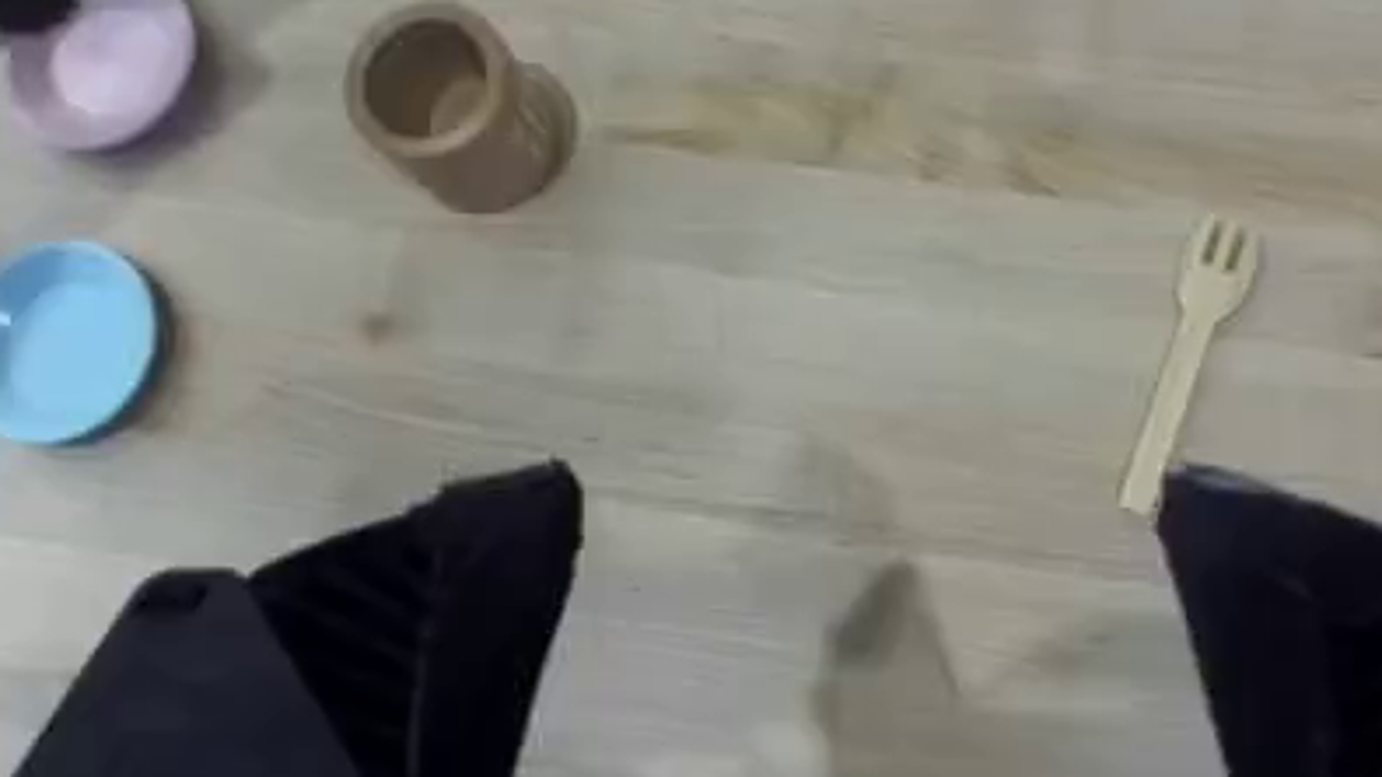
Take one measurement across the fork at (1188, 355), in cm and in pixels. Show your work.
Real span ≈ 11.3 cm
Edge pixels: (1136, 514), (1233, 221)
Apparent span = √((1233 − 1136)² + (514 − 221)²) = 309 px
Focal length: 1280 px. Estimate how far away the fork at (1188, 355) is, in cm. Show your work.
Depth = focal length × real span / apparent span = 1280 × 11.3 / 309 = 46.8 cm
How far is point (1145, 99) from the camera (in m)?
0.48
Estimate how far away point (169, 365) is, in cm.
48.7
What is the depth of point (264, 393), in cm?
48.2
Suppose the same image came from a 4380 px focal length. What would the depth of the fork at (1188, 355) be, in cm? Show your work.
Depth = focal length × real span / apparent span = 4380 × 11.3 / 309 = 160.2 cm
